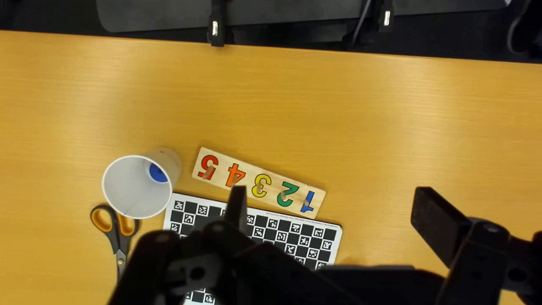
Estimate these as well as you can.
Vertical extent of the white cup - 105 mm
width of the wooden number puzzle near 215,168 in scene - 51 mm
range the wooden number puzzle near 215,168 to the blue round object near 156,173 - 94 mm
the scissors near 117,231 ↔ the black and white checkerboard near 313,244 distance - 335 mm
